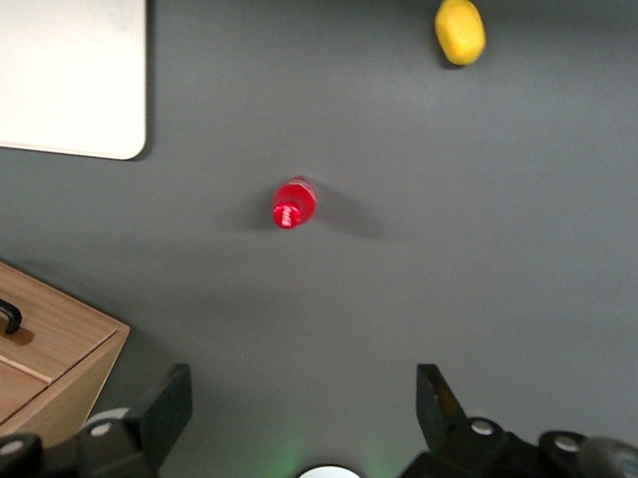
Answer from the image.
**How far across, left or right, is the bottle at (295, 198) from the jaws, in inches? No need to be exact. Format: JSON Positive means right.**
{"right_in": -1}

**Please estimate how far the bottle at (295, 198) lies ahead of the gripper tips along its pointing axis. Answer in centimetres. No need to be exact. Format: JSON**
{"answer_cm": 27}

